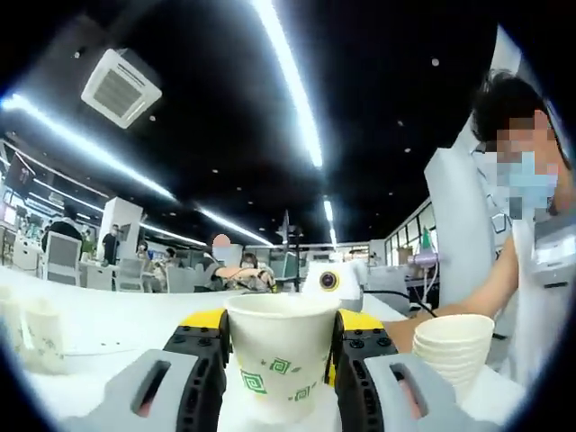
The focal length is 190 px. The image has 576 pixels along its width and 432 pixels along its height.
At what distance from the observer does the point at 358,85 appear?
1.561 m

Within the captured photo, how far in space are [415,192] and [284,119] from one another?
3326 millimetres

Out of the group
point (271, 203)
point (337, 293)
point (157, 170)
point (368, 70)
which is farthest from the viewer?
point (271, 203)

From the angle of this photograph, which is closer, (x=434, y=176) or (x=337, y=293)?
(x=337, y=293)

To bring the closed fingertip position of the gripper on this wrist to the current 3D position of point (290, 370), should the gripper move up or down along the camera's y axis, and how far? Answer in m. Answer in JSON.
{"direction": "down", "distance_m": 0.025}

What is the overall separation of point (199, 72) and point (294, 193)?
2985 mm

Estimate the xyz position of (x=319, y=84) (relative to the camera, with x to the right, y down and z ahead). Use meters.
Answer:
(0.359, -1.513, 1.631)

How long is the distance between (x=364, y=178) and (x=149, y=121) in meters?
3.777

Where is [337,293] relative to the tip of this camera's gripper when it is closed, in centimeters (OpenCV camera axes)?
(6.8, 3.7, 9.8)

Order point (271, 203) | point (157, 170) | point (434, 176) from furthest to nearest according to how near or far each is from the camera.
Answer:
point (271, 203), point (157, 170), point (434, 176)

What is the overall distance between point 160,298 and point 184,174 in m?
3.126

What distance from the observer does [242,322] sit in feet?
0.279

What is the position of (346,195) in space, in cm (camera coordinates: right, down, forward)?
(134.1, -62.6, 401.4)

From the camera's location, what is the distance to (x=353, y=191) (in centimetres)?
382.5

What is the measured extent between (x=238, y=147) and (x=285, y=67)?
1611mm

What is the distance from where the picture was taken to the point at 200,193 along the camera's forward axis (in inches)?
155.96

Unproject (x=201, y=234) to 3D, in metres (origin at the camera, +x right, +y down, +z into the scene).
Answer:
(-2.917, 0.351, 6.120)

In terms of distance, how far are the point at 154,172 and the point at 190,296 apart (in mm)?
3303

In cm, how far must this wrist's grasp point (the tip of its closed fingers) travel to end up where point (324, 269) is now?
12.9

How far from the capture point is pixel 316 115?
2089 millimetres

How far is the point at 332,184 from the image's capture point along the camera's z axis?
3624 mm

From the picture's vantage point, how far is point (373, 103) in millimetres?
1754

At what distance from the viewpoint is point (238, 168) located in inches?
125.81

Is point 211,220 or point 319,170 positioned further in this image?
point 211,220

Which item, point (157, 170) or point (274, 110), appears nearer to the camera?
point (274, 110)

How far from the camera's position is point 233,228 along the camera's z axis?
5.709m

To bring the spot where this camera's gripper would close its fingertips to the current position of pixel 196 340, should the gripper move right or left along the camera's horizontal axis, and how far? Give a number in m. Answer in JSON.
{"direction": "left", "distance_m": 0.038}
